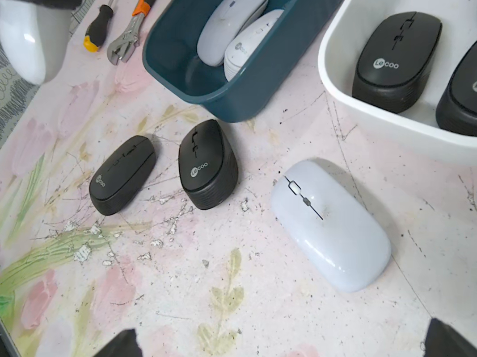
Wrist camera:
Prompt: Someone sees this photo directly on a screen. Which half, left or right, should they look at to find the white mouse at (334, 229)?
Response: Right.

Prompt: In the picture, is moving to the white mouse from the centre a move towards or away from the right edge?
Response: Towards.

